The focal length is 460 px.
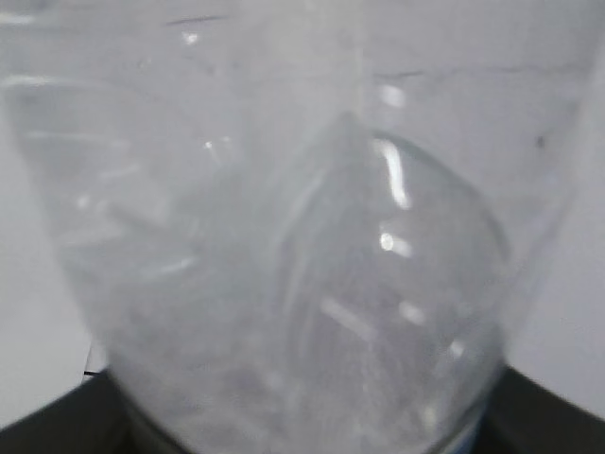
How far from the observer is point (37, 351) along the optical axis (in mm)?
432

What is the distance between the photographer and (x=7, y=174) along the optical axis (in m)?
0.43

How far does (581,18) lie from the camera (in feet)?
1.29

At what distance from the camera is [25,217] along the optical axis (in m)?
0.44
